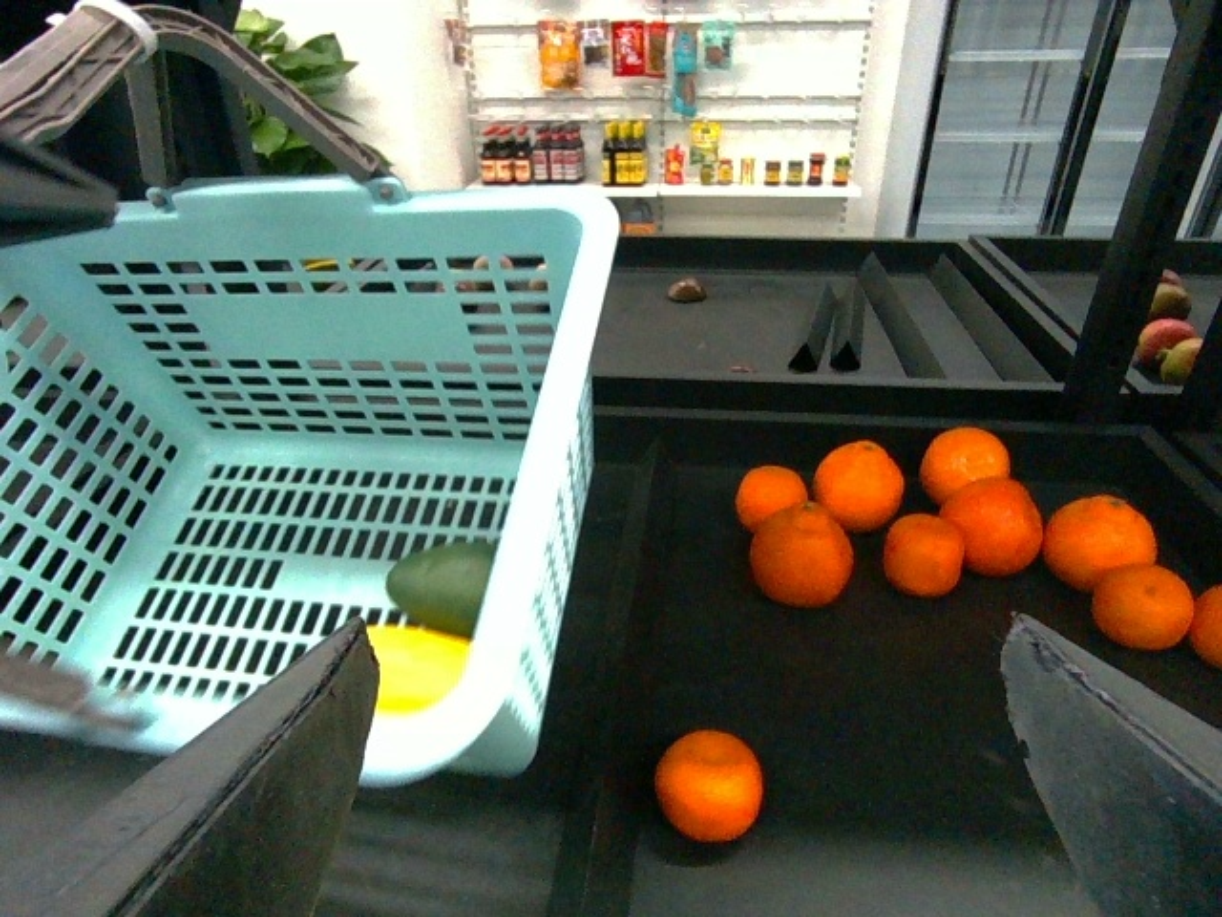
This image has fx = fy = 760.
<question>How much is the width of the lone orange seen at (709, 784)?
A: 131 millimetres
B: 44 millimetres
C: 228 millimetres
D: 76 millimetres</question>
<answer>D</answer>
